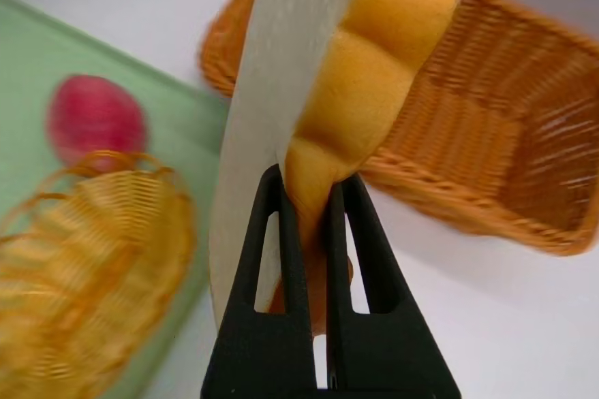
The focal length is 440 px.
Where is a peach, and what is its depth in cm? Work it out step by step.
Position in the image: (95, 115)
Endpoints: (47, 125), (140, 107)
Apparent size = sqrt((140 - 47)^2 + (125 - 107)^2) = 95 px
True size ≈ 6.4 cm
Distance from the camera = focal length * true size / apparent size = 440 * 6.4 / 95 = 29.6 cm
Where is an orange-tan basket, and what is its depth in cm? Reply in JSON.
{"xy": [514, 150], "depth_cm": 39.0}
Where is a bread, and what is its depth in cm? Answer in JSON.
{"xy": [317, 89], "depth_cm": 9.2}
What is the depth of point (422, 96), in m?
0.407
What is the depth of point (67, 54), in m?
0.397
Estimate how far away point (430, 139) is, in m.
0.388
